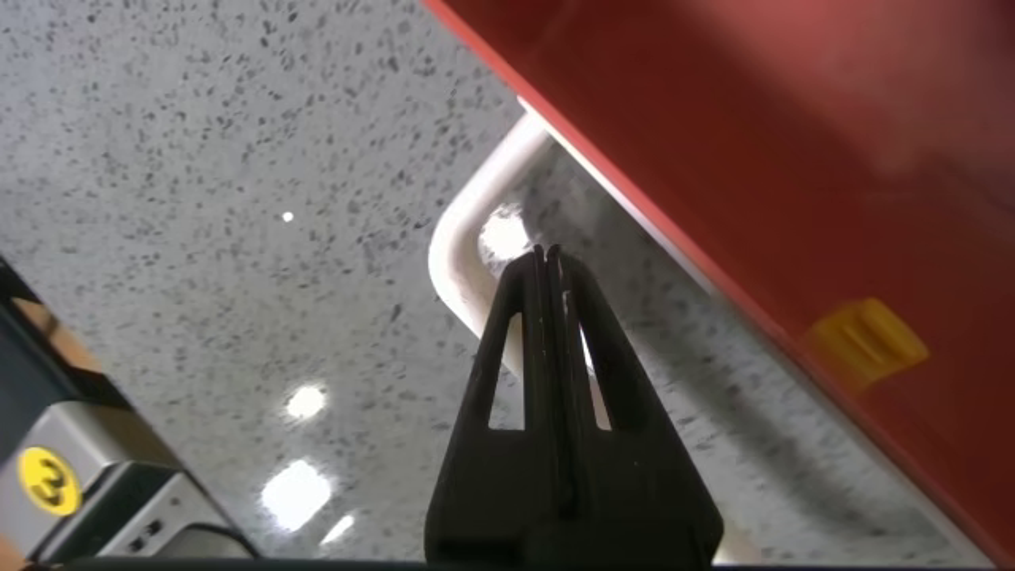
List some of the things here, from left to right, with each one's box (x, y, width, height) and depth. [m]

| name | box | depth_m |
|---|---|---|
| red box | [430, 0, 585, 566] | 0.127 |
| yellow block | [809, 298, 120, 91] | 0.133 |

